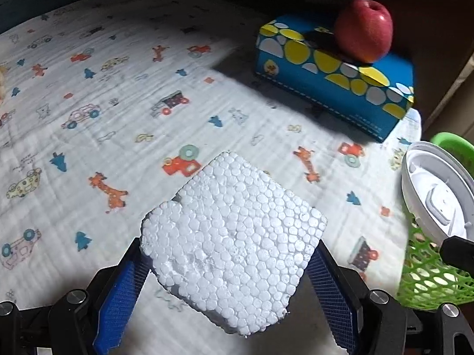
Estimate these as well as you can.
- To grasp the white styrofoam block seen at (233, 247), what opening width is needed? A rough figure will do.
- It measures about 2 inches.
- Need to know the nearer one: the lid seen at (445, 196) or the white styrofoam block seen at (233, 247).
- The white styrofoam block is closer to the camera.
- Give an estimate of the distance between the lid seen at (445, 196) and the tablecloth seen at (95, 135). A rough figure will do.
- approx 13 inches
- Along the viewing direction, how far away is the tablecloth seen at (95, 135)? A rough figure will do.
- 11 inches.
